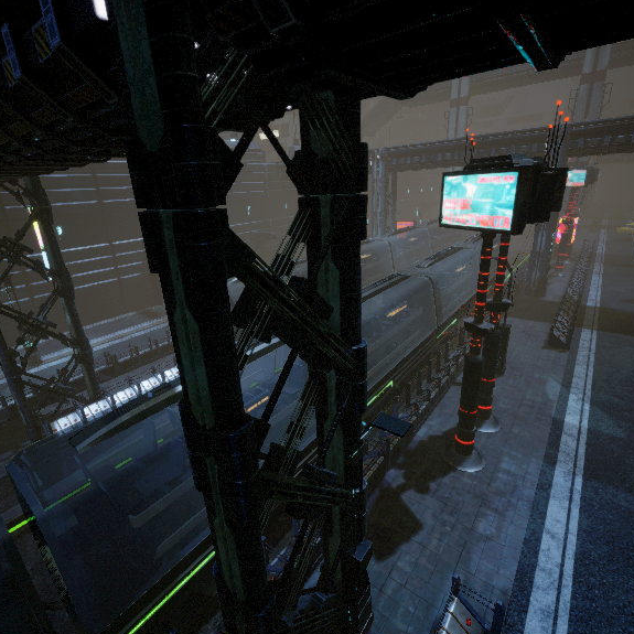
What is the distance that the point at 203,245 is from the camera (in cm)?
310

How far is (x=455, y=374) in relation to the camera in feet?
56.7

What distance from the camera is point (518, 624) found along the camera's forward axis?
310 inches

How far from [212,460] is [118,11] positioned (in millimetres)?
4634

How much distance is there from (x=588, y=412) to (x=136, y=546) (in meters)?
16.6

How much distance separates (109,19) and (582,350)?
2376 cm

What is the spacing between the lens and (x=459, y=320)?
70.4 ft

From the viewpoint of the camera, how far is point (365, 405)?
20.3ft

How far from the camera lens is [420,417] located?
13999 mm

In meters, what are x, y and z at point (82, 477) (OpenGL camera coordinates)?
(-8.63, -5.90, -12.68)

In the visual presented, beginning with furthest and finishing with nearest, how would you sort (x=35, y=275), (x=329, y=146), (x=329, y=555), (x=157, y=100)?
(x=35, y=275)
(x=329, y=555)
(x=329, y=146)
(x=157, y=100)

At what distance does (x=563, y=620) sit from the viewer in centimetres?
795

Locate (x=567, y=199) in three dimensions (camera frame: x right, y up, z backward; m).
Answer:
(30.38, 14.39, -43.98)

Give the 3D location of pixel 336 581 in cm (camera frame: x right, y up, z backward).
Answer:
(44, -605, -815)

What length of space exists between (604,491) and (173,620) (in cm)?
1238

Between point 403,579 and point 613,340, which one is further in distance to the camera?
point 613,340

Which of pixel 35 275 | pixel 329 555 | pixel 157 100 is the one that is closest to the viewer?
pixel 157 100

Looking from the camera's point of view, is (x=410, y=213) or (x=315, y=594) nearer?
(x=315, y=594)

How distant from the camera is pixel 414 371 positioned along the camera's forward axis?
16.8 metres

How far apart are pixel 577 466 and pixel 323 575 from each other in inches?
365

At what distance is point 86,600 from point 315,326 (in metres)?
7.90

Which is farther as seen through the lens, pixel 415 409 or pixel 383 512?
pixel 415 409

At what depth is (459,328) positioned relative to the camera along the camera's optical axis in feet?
72.7
